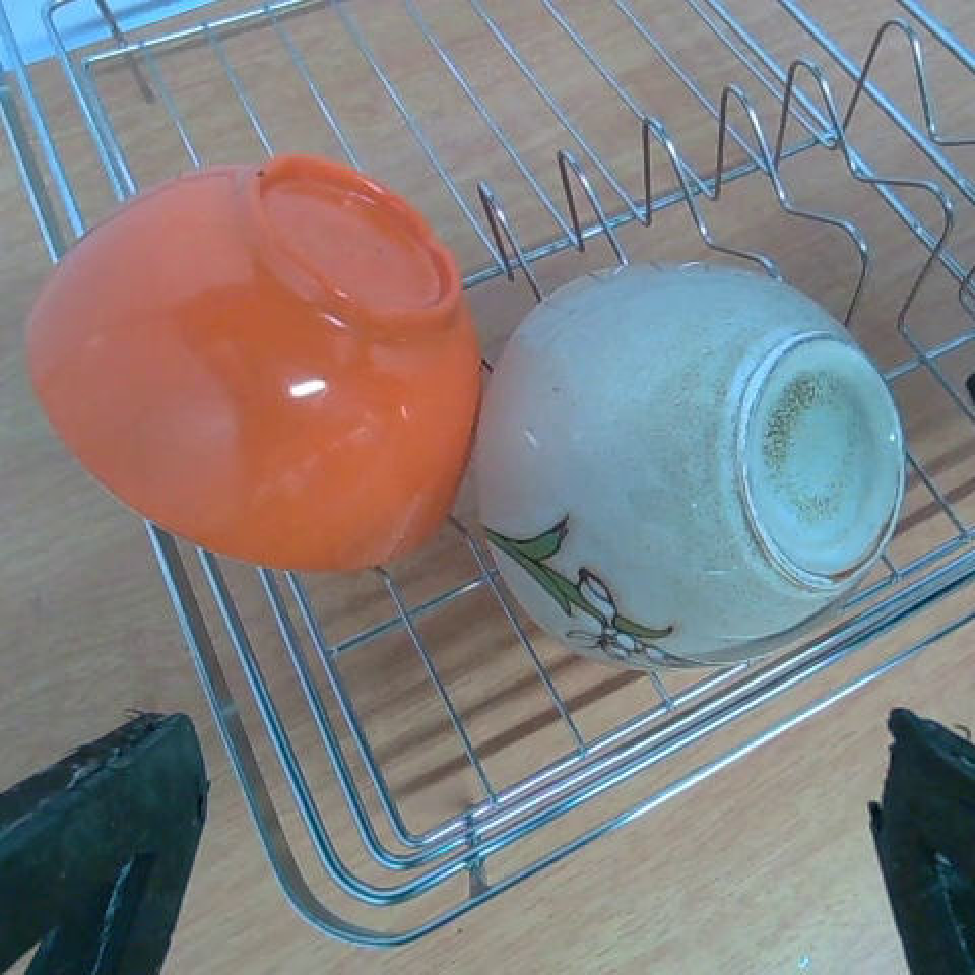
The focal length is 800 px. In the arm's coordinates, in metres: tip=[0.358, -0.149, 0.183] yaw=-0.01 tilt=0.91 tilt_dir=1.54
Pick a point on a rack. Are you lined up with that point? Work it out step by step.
Rack: pixel (547, 750)
Spot straight below the gripper: (520, 827)
Gap right in the picture: about 0.008 m
Gap up in the picture: about 0.024 m
Picture right, in the arm's axes = (cos(yaw), sin(yaw)) = (cos(-0.01), sin(-0.01)) = (1.000, -0.010)
Picture up, in the arm's axes = (-sin(yaw), cos(yaw)) = (0.010, 1.000)
Move = gap right * picture right + gap up * picture up = 0.008 * (1.000, -0.010) + 0.024 * (0.010, 1.000) = (0.008, 0.024) m
New position = tip + move = (0.358, -0.149) + (0.008, 0.024) = (0.366, -0.125) m
Length of the move = sqrt(0.008^2 + 0.024^2) = 0.025 m
Lined up (within 0.02 m)? 0.025 >= 0.02, so no
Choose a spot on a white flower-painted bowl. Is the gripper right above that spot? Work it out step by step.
White flower-painted bowl: pixel (691, 458)
Spot straight below the gripper: (520, 827)
Gap right in the picture: about 0.033 m
Gap up in the picture: about 0.068 m
Picture right, in the arm's axes = (cos(yaw), sin(yaw)) = (cos(-0.01), sin(-0.01)) = (1.000, -0.010)
Picture up, in the arm's axes = (-sin(yaw), cos(yaw)) = (0.010, 1.000)
Move = gap right * picture right + gap up * picture up = 0.033 * (1.000, -0.010) + 0.068 * (0.010, 1.000) = (0.034, 0.068) m
New position = tip + move = (0.358, -0.149) + (0.034, 0.068) = (0.392, -0.081) m
Length of the move = sqrt(0.034^2 + 0.068^2) = 0.076 m
Lined up (within 0.02 m)? 0.076 >= 0.02, so no
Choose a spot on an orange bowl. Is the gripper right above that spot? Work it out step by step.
Orange bowl: pixel (254, 354)
Spot straight below the gripper: (520, 827)
Gap right in the picture: about -0.061 m
Gap up in the picture: about 0.087 m
Picture right, in the arm's axes = (cos(yaw), sin(yaw)) = (cos(-0.01), sin(-0.01)) = (1.000, -0.010)
Picture up, in the arm's axes = (-sin(yaw), cos(yaw)) = (0.010, 1.000)
Move = gap right * picture right + gap up * picture up = -0.061 * (1.000, -0.010) + 0.087 * (0.010, 1.000) = (-0.060, 0.088) m
New position = tip + move = (0.358, -0.149) + (-0.060, 0.088) = (0.298, -0.061) m
Length of the move = sqrt((-0.060)^2 + 0.088^2) = 0.107 m
Lined up (within 0.02 m)? 0.107 >= 0.02, so no
